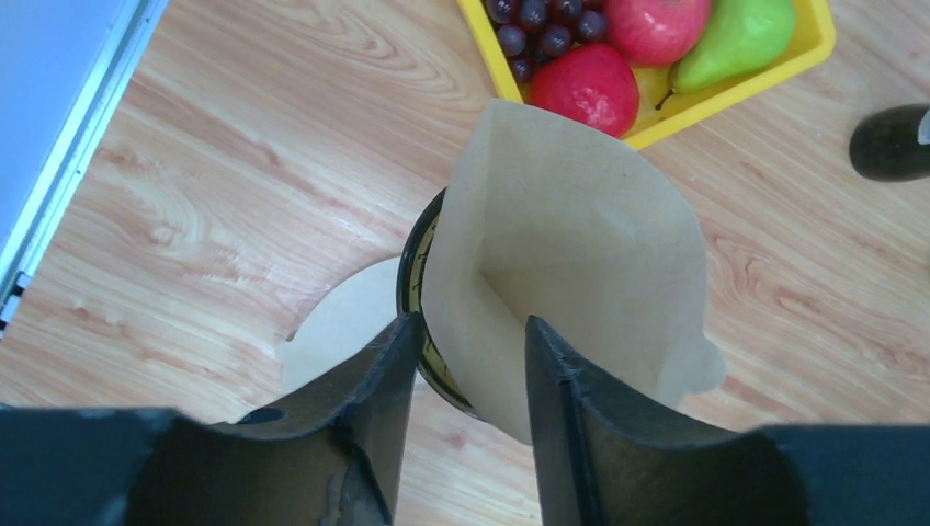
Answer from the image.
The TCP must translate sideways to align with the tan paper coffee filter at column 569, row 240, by 4 centimeters right.
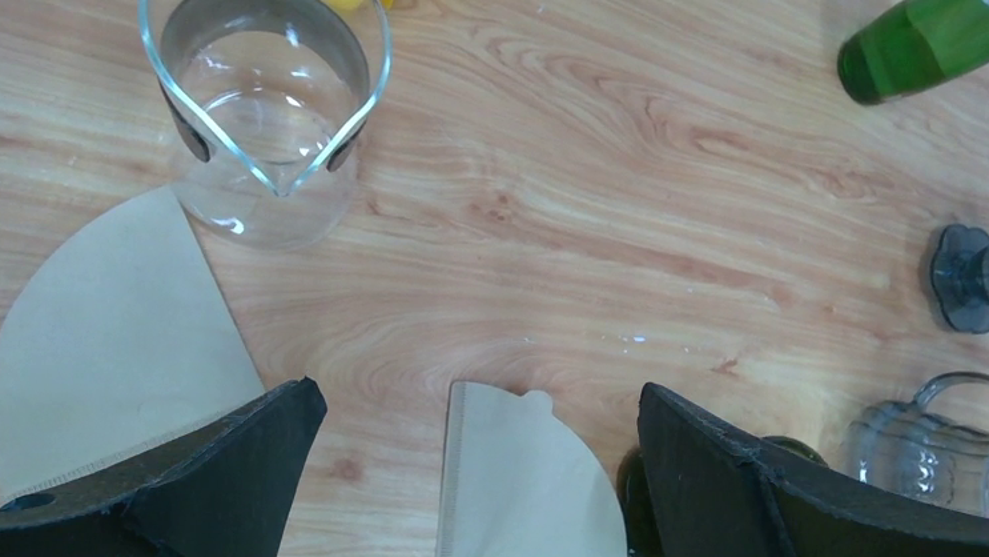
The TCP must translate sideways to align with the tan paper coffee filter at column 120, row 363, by 16 centimeters left.
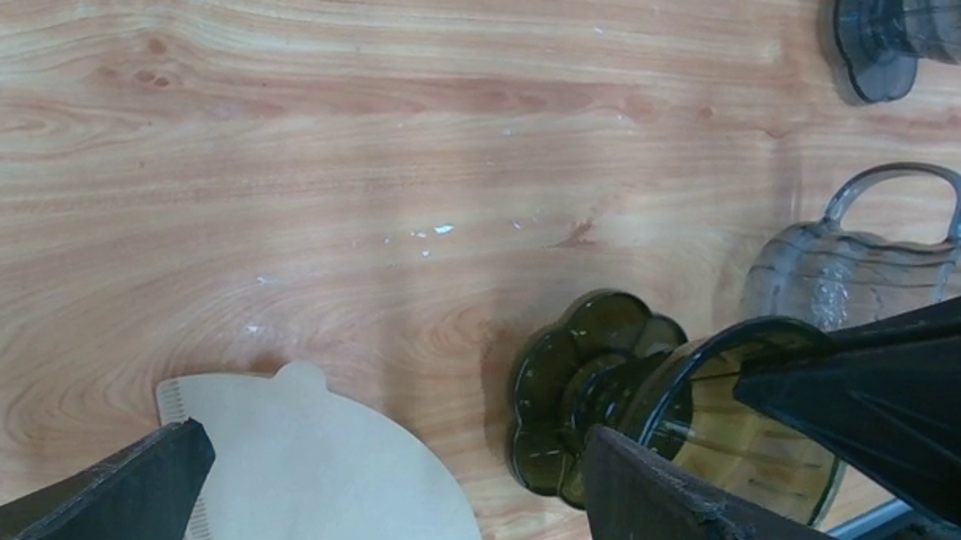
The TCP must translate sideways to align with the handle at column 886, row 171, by 26 centimeters right.
